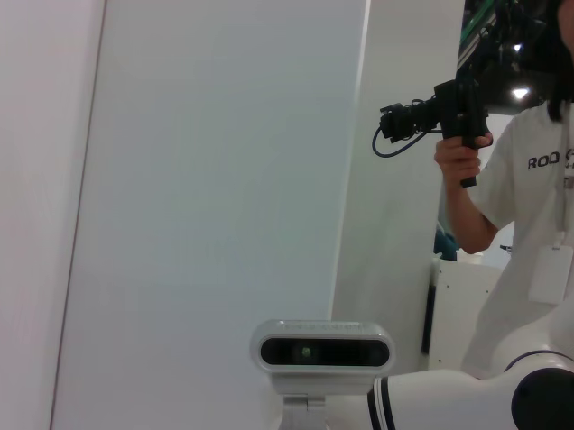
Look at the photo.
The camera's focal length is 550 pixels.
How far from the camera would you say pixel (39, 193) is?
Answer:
705 millimeters
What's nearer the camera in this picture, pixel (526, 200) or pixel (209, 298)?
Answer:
Pixel (209, 298)
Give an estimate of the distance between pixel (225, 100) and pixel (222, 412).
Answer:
459 millimeters
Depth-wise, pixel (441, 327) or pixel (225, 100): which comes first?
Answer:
Pixel (225, 100)
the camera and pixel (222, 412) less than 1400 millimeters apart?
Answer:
Yep
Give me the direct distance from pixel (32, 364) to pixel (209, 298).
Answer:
253 millimeters
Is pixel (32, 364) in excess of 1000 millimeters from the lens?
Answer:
Nope
